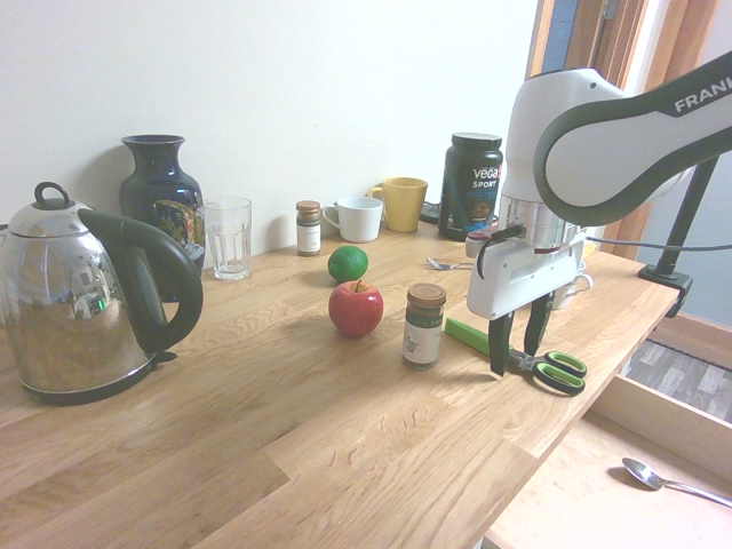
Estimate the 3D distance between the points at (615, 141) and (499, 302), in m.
0.206
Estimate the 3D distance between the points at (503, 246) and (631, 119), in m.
0.182
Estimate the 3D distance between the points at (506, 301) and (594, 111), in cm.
21.8
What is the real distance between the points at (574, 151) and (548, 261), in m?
0.212
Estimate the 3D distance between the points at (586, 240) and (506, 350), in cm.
17.7
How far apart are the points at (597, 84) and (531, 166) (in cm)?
9.4
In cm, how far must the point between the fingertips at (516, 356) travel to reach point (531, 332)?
4.4
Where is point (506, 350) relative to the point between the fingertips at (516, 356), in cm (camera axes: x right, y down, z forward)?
-2.8, -1.6, -4.7
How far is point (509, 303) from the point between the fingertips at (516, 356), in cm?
12.3
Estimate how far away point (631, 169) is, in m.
0.335
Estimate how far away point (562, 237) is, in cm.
49.0
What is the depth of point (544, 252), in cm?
50.6
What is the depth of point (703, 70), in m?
0.302
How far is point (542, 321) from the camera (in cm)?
59.5
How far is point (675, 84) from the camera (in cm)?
31.3
